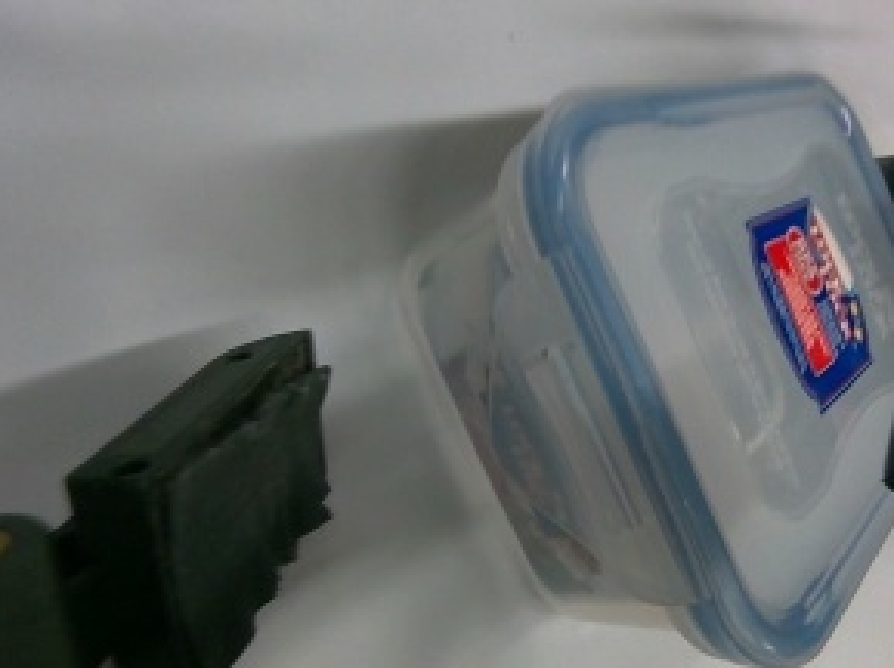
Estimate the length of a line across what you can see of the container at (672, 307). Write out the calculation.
Actual size: about 9.3 cm
Opposite edges: (573, 92), (831, 631)
Apparent size = sqrt((831 - 573)^2 + (631 - 92)^2) = 598 px
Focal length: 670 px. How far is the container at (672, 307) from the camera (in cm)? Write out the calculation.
Depth = focal length * actual size / apparent size = 670 * 9.3 / 598 = 10.4 cm
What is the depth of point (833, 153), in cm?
15.4
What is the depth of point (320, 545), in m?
0.11
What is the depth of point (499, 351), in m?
0.10
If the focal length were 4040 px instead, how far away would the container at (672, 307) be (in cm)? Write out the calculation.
Depth = focal length * actual size / apparent size = 4040 * 9.3 / 598 = 62.8 cm
